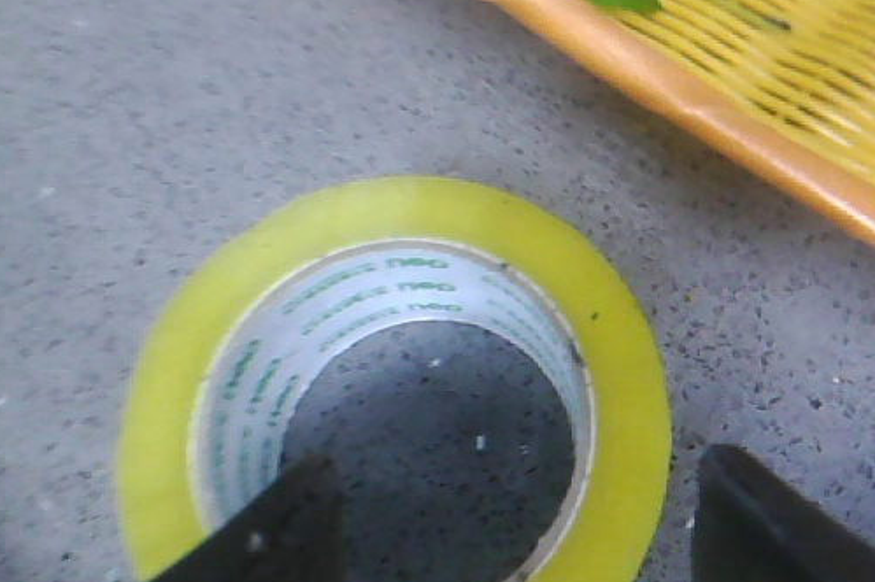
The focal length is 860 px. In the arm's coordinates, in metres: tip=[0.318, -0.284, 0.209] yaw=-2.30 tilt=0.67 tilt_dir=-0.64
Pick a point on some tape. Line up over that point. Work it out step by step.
Tape: at (363, 258)
Going straight down, the gripper lands at: (515, 559)
Offset right in the picture ≈ -0.033 m
Offset up in the picture ≈ 0.060 m
Picture right, in the arm's axes = (cos(yaw), sin(yaw)) = (cos(-2.30), sin(-2.30)) = (-0.666, -0.746)
Picture up, in the arm's axes = (-sin(yaw), cos(yaw)) = (0.746, -0.666)
Move = offset right × picture right + offset up × picture up = -0.033 × (-0.666, -0.746) + 0.060 × (0.746, -0.666) = (0.067, -0.015) m
Goal = tip + move = (0.318, -0.284) + (0.067, -0.015) = (0.385, -0.299) m
Distance to move = √(0.067² + (-0.015)²) = 0.069 m
Lined up to begin with (within 0.02 m)? 0.069 ≥ 0.02, so no
